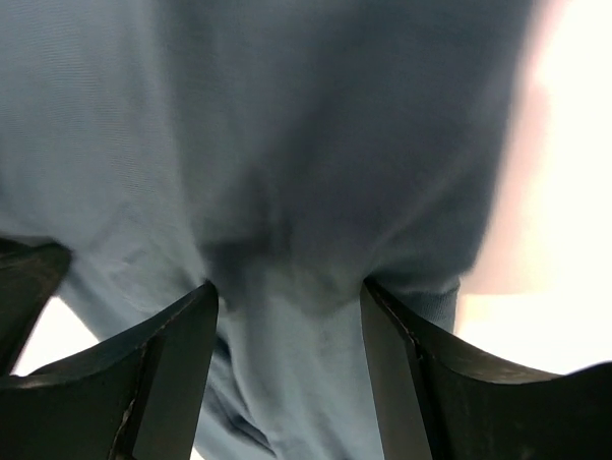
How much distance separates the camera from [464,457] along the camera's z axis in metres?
0.06

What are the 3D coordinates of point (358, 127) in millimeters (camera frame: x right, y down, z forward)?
(14, -28, 109)

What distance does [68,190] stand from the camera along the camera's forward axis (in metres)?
0.16

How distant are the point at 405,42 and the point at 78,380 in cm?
9.4

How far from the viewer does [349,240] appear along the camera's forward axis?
0.422ft

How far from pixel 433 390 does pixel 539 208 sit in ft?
0.23

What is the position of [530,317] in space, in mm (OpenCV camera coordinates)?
(77, 30, 137)

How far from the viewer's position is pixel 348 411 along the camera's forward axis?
18.8 centimetres

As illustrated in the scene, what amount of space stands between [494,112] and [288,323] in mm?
107

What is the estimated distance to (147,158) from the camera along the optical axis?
0.14 metres

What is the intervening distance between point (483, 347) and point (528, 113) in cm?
9.2

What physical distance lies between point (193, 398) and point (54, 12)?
121 mm

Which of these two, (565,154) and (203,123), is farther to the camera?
(203,123)

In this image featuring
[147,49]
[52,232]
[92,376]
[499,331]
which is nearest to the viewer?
[92,376]

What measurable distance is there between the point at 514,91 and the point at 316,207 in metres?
0.06

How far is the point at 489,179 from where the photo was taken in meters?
0.11

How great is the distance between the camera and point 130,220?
157 millimetres

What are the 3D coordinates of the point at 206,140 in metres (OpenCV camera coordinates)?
(-0.031, -0.028, 0.125)

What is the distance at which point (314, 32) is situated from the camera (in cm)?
9.7

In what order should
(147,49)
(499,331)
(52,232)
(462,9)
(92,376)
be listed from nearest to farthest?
1. (92,376)
2. (462,9)
3. (147,49)
4. (499,331)
5. (52,232)

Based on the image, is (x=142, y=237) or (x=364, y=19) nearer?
(x=364, y=19)

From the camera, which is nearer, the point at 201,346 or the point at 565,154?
the point at 565,154

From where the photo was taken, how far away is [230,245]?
0.484 ft
